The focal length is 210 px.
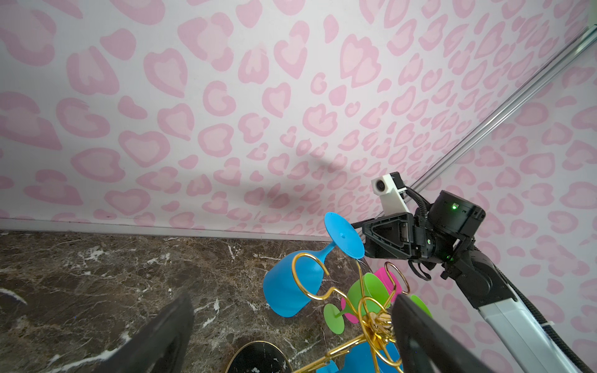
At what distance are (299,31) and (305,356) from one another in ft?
2.024

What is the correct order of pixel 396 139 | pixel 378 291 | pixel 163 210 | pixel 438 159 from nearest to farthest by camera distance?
pixel 163 210 < pixel 378 291 < pixel 396 139 < pixel 438 159

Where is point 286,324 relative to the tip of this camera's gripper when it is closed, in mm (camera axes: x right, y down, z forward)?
(-9, 260, 408)

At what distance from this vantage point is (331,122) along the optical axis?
0.493 metres

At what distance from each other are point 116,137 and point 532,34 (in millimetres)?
979

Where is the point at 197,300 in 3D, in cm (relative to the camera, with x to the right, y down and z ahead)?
(-18.9, 21.8, 42.6)

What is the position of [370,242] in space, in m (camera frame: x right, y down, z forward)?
(0.142, 0.094, 0.372)

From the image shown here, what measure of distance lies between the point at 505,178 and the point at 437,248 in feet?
1.858

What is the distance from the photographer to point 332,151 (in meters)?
0.558

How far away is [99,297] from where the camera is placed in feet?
1.131

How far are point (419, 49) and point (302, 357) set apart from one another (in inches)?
27.15

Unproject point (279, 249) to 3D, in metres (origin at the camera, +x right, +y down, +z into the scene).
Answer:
(-0.033, 0.185, 0.658)

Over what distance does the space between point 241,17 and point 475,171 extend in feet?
2.865

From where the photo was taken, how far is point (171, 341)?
78 millimetres

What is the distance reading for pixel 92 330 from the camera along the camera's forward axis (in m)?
0.316

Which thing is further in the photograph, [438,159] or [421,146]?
[438,159]

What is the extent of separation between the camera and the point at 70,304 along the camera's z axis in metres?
0.321

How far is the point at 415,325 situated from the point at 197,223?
0.554m

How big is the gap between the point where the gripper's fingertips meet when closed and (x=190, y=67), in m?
0.347

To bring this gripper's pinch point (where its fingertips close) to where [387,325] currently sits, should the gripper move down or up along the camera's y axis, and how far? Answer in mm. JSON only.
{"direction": "down", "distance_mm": 96}

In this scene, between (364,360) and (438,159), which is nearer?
(364,360)

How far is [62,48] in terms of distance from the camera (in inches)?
9.96

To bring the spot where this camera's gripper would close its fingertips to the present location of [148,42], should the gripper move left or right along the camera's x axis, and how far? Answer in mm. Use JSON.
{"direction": "left", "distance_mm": 189}

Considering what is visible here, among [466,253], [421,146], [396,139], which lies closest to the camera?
[466,253]

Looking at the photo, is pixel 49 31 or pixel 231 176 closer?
pixel 49 31

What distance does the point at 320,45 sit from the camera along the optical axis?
369mm

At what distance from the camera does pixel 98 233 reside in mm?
406
